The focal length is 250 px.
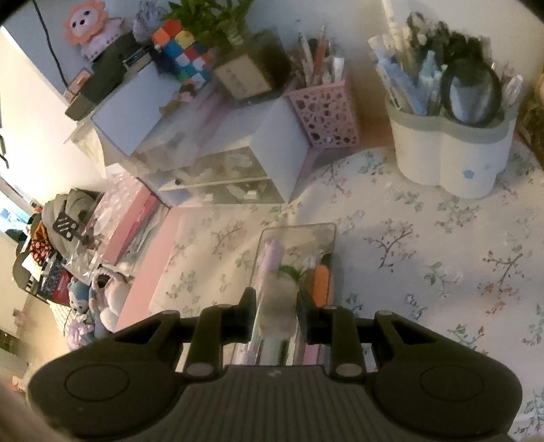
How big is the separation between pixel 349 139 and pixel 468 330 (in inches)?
10.12

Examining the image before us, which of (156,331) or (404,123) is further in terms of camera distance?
(404,123)

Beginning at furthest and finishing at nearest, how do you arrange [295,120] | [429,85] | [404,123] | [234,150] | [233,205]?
1. [233,205]
2. [295,120]
3. [234,150]
4. [404,123]
5. [429,85]

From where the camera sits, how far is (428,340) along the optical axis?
6.4cm

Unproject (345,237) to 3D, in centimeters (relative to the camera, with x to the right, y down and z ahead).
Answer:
(7.0, 0.2, 24.4)

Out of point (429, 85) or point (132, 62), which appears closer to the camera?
point (429, 85)

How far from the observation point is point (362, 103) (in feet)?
0.957

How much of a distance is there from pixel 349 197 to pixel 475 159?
14.2 centimetres

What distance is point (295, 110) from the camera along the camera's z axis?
29.4 cm

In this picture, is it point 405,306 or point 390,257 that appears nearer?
point 405,306

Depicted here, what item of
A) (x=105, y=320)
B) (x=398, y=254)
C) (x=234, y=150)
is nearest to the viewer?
(x=398, y=254)

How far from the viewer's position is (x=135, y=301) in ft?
1.104

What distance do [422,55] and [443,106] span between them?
44 mm

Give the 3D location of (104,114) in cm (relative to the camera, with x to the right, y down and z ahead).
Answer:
(-18.1, -12.9, 20.3)

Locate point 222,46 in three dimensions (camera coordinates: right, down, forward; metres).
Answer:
(-0.059, -0.219, 0.228)

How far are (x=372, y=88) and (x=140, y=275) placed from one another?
1.431 feet

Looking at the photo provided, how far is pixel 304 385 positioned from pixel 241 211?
0.284 meters

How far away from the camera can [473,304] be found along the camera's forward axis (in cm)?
15.3

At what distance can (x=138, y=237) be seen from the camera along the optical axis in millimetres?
549

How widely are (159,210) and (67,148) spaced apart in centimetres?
51.6

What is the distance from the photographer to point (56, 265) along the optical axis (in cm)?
106.5

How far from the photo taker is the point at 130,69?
0.722 ft

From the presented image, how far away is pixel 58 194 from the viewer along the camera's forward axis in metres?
1.158
